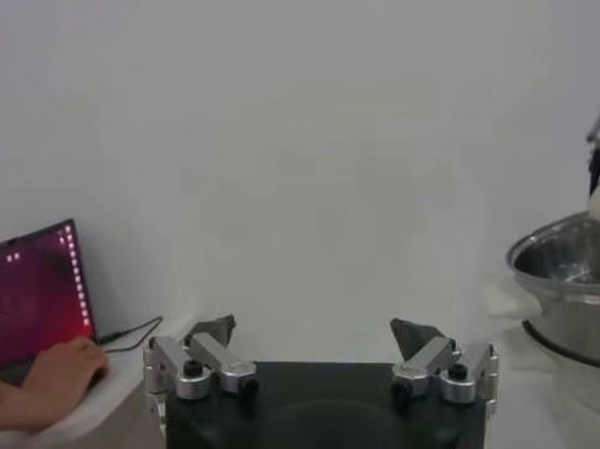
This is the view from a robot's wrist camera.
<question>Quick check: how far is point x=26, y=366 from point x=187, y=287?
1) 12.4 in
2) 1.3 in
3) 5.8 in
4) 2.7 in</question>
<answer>1</answer>
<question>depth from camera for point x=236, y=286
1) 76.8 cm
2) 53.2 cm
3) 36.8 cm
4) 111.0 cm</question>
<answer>1</answer>
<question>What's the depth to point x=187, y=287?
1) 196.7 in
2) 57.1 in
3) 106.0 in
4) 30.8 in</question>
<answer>4</answer>
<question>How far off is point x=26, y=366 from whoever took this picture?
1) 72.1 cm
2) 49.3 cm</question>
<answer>1</answer>
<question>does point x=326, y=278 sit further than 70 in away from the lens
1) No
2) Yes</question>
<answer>1</answer>
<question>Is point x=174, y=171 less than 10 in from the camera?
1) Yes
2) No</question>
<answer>2</answer>
